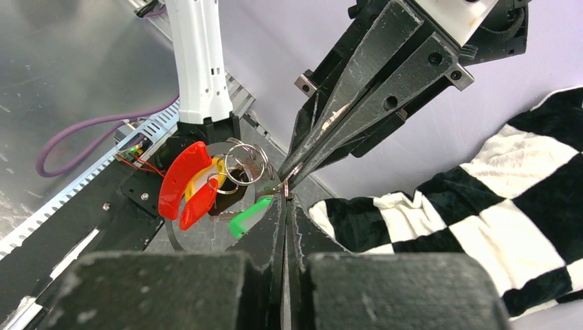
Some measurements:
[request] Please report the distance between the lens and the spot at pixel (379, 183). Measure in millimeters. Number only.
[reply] 819
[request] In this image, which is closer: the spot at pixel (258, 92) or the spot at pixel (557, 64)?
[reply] spot at pixel (557, 64)
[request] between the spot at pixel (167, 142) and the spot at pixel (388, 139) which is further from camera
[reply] spot at pixel (388, 139)
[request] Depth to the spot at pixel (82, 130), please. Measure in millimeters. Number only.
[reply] 432
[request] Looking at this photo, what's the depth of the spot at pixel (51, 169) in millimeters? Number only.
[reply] 384
